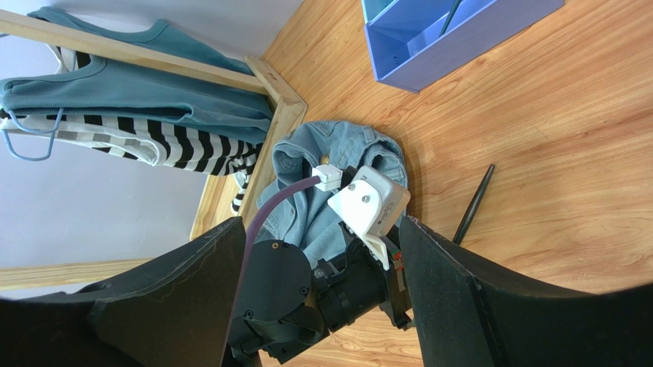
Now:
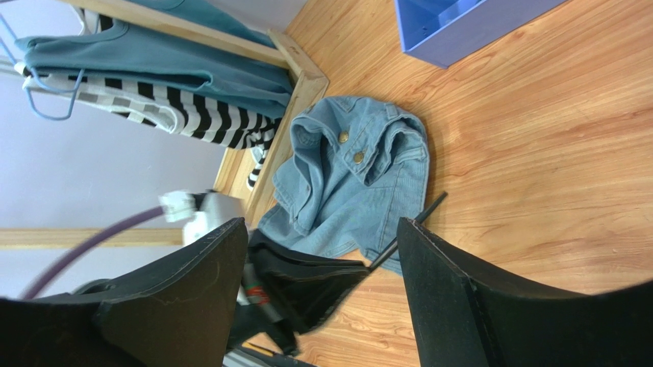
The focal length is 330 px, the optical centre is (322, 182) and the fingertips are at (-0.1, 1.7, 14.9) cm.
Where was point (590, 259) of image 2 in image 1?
[560, 269]
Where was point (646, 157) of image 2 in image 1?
[599, 172]
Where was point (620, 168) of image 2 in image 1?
[578, 183]
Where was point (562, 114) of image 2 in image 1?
[525, 134]
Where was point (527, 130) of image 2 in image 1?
[495, 150]
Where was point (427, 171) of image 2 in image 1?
[406, 190]
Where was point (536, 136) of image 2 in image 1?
[503, 155]
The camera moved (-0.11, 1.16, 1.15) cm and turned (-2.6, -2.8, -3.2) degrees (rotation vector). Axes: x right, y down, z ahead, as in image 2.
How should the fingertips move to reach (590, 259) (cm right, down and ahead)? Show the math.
Match in image 1: (560, 269)
Lens distortion: small
With the camera's turn undone = (560, 269) rotated by (2.6, 2.8, 3.2) degrees = (577, 270)
Shift in x = 577 − 590 = -13 px
Pixels from centre = 577 − 322 = 255 px
Depth = (focal length × move right − pixels from centre × move ahead) / shift = (330 × (-0.11) − 255 × 1.15) / (-13) = (-36.3 − 293.25) / (-13) = -329.55 / (-13) = 25.4 cm
Right of the camera ≈ 21.0 cm
Down from the camera ≈ 6.0 cm
From the fingertips = (right, down, depth) − fingertips = (21.0, 6.0, 25.4) − (-0.1, 1.7, 14.9) = (21.1, 4.3, 10.5) cm
Is that point where the fingertips would close? no
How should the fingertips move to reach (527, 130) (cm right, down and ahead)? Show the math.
Match in image 1: (495, 150)
Lens distortion: small
With the camera's turn undone = (495, 150) rotated by (2.6, 2.8, 3.2) degrees = (519, 144)
Shift in y = 144 − 130 = 14 px
Pixels from centre = 144 − 182 = -38 px
Depth = (focal length × move down − pixels from centre × move ahead) / shift = (330 × 1.16 − (-38) × 1.15) / 14 = (382.8 − (-43.7)) / 14 = 426.5 / 14 = 30.5 cm
Right of the camera ≈ 19.2 cm
Down from the camera ≈ -4.8 cm
From the fingertips = (right, down, depth) − fingertips = (19.2, -4.8, 30.5) − (-0.1, 1.7, 14.9) = (19.3, -6.5, 15.6) cm
Is that point where the fingertips would close? no
